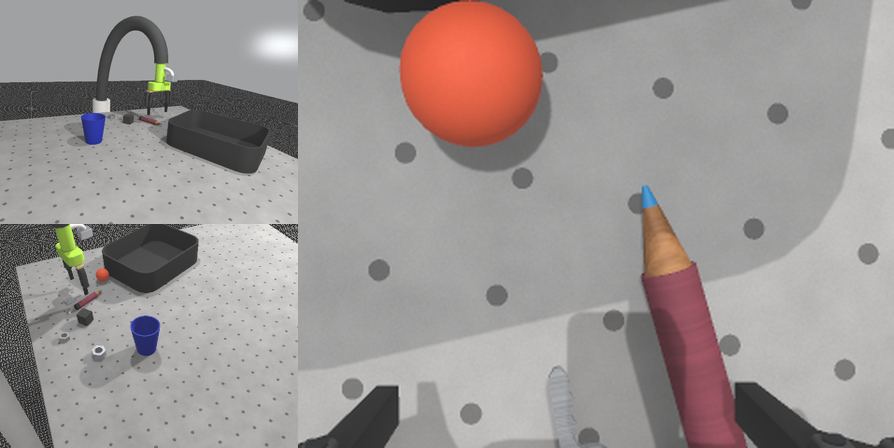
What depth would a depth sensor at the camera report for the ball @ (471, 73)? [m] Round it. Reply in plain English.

The distance between the lens and the ball @ (471, 73) is 0.13 m.

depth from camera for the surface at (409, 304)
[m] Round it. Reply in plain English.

Relative to the camera, the surface at (409, 304) sits at a depth of 0.17 m.

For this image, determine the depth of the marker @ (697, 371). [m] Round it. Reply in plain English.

In camera coordinates, the marker @ (697, 371) has a depth of 0.16 m.

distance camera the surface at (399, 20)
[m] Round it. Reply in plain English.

In camera coordinates, the surface at (399, 20) has a depth of 0.17 m.

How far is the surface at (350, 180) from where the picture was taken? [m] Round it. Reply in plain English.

In camera coordinates, the surface at (350, 180) has a depth of 0.17 m.

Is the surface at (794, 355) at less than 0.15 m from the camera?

nope

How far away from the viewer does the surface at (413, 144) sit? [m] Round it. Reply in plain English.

The surface at (413, 144) appears at a camera distance of 0.17 m.

